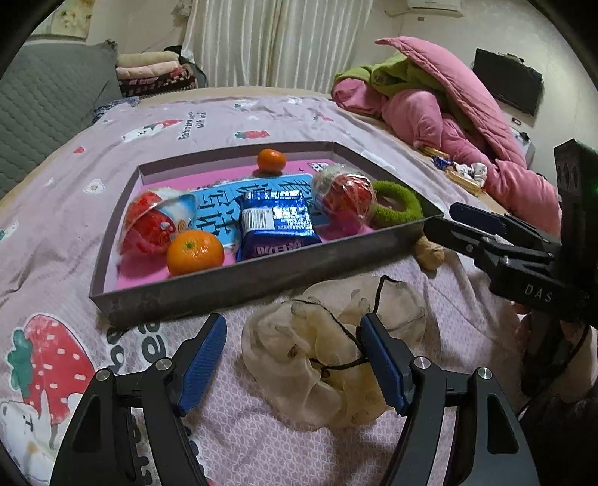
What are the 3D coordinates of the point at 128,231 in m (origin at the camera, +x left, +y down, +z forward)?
(0.115, -0.017, 0.127)

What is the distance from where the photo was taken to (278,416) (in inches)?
3.94

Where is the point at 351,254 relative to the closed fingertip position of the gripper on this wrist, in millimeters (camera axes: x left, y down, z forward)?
(-40, -36, 32)

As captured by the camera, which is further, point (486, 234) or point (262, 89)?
point (262, 89)

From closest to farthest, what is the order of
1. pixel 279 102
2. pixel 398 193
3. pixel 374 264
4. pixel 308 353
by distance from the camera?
pixel 308 353
pixel 374 264
pixel 398 193
pixel 279 102

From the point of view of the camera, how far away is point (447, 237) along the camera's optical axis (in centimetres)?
13.2

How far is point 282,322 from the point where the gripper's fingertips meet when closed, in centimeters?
2.7

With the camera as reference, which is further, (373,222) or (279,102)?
(279,102)

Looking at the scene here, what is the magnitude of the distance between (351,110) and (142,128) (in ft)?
2.599

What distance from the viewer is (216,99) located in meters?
0.666

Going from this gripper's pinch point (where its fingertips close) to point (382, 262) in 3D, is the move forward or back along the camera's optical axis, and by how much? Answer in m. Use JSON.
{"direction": "forward", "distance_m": 0.056}

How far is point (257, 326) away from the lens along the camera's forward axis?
0.354ft

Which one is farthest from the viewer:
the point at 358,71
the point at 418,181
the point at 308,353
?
the point at 358,71

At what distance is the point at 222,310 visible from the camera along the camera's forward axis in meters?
0.138

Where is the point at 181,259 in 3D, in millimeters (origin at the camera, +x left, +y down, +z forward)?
(68, 2, 126)

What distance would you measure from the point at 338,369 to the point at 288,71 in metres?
2.967

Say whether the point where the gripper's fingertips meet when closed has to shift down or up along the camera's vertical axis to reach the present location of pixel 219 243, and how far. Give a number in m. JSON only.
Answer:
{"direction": "up", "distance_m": 0.043}

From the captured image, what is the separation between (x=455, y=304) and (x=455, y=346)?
4.2 cm

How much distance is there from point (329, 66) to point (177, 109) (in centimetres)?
258.1

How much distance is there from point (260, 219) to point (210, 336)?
3.79 inches

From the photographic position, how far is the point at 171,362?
0.070 meters

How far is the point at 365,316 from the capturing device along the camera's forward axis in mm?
103

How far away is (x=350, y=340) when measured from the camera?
0.321ft

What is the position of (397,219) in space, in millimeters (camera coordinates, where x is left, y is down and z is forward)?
(-94, -34, 196)

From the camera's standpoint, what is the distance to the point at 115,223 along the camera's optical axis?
15.8 centimetres

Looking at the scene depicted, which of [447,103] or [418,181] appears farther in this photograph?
[447,103]

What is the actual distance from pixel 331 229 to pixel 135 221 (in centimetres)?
16.1
